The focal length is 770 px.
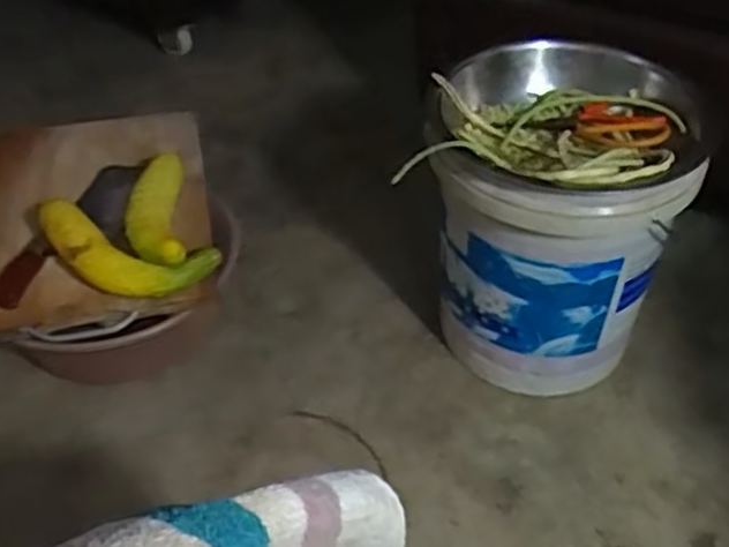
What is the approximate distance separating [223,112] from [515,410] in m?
0.77

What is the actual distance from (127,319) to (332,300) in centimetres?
30.2

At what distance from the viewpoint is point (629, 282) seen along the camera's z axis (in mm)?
829

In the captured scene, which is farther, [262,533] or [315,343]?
[315,343]

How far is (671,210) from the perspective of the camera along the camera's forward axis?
2.444ft

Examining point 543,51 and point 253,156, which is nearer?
point 543,51

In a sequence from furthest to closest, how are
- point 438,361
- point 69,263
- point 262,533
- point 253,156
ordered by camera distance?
point 253,156
point 438,361
point 69,263
point 262,533

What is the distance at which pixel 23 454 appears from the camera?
92.9cm

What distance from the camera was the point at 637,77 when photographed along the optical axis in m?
0.86

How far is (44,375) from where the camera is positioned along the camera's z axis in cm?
98.6

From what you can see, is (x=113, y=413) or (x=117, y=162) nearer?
(x=113, y=413)

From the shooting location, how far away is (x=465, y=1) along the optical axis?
1.27 m

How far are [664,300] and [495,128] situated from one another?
391 millimetres

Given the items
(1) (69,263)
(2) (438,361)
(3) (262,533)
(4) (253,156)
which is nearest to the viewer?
(3) (262,533)

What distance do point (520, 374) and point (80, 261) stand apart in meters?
0.53

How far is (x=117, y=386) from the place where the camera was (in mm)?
982

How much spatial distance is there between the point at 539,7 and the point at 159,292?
736 millimetres

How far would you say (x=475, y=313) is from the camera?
913 mm

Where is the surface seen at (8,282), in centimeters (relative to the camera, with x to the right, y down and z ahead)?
(-39.7, 1.0, 89.1)

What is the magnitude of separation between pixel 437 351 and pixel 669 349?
31.3 centimetres

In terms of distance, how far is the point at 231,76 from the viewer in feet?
4.69

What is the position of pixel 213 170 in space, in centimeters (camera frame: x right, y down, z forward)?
(-25.6, -17.6, 133.5)

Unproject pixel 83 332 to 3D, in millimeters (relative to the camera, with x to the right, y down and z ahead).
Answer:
(-311, 66, 877)
